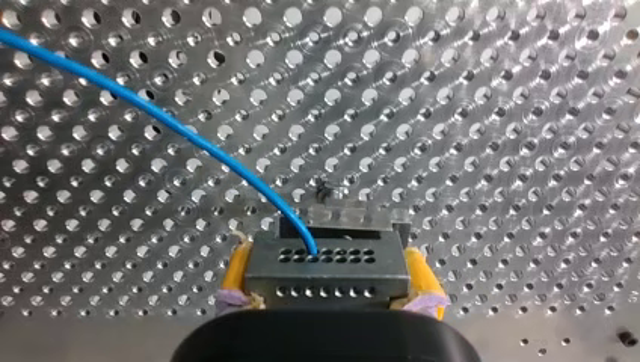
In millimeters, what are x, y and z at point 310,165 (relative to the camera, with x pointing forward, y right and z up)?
(268, -7, 17)

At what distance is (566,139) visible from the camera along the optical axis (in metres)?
0.266

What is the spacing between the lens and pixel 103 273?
0.965ft

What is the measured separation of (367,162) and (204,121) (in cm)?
9.7

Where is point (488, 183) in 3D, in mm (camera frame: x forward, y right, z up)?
(278, 102, 6)

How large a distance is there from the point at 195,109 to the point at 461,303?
0.718 feet

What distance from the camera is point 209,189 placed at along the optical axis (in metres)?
0.272

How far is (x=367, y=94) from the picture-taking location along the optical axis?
0.251m

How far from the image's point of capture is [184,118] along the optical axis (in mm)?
251

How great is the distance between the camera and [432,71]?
247 mm

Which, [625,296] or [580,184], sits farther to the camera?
[625,296]

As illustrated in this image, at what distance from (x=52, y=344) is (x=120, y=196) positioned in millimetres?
129

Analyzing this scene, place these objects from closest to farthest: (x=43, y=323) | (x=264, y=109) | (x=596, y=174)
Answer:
(x=264, y=109) → (x=596, y=174) → (x=43, y=323)

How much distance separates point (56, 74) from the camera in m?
0.239

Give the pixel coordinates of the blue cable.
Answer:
(151, 113)

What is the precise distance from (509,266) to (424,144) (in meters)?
0.109

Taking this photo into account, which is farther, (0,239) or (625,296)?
(625,296)

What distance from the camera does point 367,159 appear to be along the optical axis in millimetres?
271

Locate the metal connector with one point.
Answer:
[325,275]
